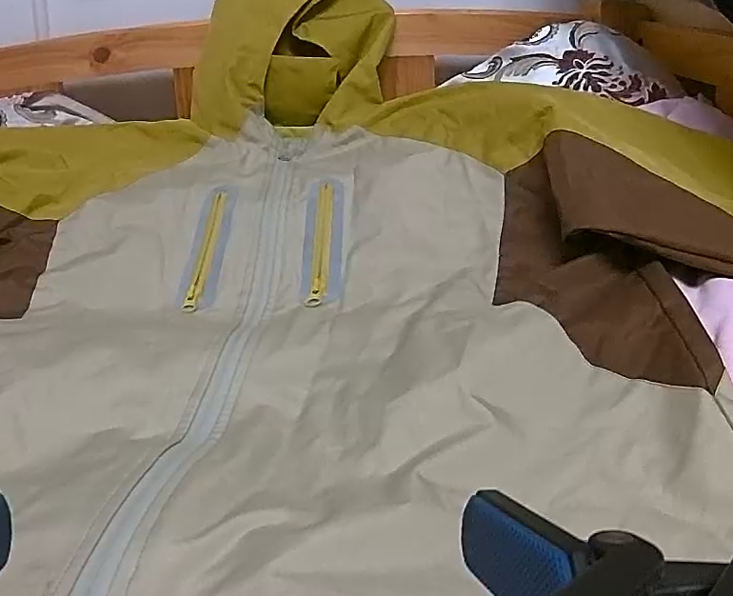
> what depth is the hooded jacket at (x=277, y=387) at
About 0.361 m.
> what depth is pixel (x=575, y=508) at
About 0.274 m.
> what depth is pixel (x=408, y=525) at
About 0.271 m.
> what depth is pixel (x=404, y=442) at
About 0.314 m.
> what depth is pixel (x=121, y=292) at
About 0.494 m.
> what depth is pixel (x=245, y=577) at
About 0.244 m.
